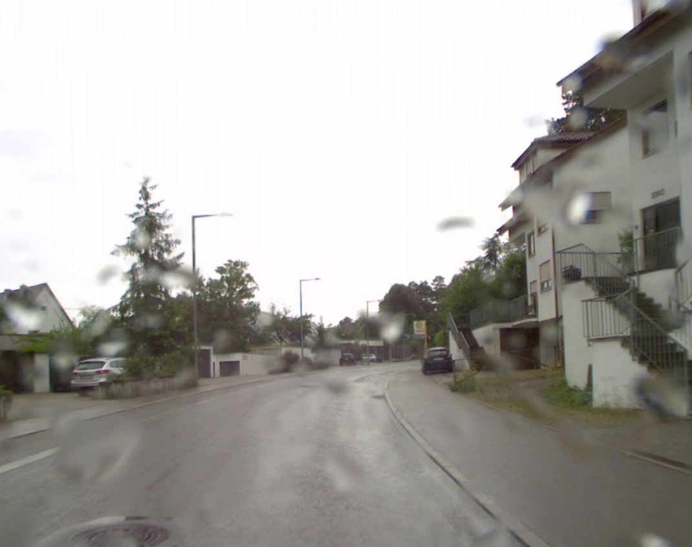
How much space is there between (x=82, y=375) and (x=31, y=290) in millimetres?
34273

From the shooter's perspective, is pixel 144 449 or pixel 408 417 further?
pixel 408 417

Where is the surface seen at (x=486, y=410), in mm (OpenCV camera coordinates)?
(3286, 3282, 15047)

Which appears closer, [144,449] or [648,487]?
[648,487]

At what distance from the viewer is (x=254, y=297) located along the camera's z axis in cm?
6430

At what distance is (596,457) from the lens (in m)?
8.32

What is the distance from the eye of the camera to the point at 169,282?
32.3 meters

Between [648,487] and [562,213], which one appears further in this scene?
[562,213]

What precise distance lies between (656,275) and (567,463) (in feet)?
34.3

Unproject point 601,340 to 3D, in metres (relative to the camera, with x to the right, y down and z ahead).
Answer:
(5.73, 1.58, 14.77)

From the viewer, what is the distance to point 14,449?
9845 mm

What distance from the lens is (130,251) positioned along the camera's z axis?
3136 centimetres

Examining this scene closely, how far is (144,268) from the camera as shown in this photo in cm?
3097

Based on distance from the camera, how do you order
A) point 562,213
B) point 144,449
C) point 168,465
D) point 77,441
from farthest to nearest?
1. point 562,213
2. point 77,441
3. point 144,449
4. point 168,465

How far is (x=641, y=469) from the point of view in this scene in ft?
24.6

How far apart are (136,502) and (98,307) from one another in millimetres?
28953

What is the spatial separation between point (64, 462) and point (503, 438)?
7025 millimetres

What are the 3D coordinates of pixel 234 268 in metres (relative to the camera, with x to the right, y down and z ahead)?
(-12.13, -0.42, 66.04)

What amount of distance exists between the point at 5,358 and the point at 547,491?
29.5 m

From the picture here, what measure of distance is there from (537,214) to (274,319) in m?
47.2

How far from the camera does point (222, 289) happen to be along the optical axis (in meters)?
65.7

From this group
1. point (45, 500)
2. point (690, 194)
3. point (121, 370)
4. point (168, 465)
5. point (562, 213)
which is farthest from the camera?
point (562, 213)

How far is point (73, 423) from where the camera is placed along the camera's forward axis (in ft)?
44.9
